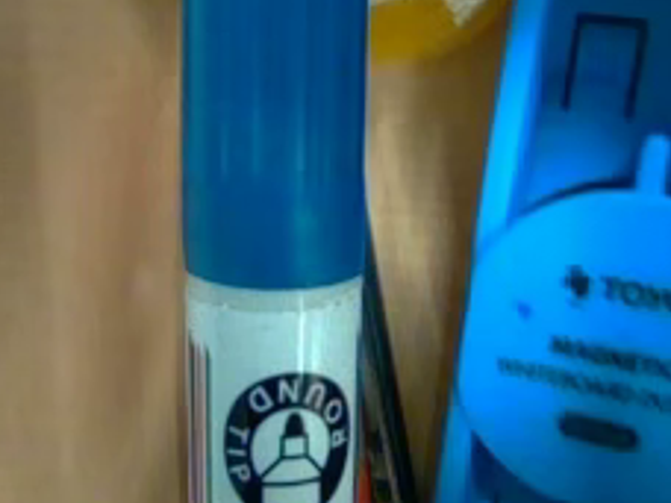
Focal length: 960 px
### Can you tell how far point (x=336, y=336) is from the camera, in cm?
The camera is 7.9 cm from point (x=336, y=336).

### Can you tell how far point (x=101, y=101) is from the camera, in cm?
The camera is 15.2 cm from point (x=101, y=101).

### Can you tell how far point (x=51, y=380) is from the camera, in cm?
The camera is 14.9 cm from point (x=51, y=380).

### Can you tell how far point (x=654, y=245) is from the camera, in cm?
The camera is 15.1 cm from point (x=654, y=245).

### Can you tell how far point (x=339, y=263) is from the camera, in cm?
The camera is 7.8 cm from point (x=339, y=263).

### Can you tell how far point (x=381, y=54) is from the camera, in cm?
The camera is 17.5 cm from point (x=381, y=54).

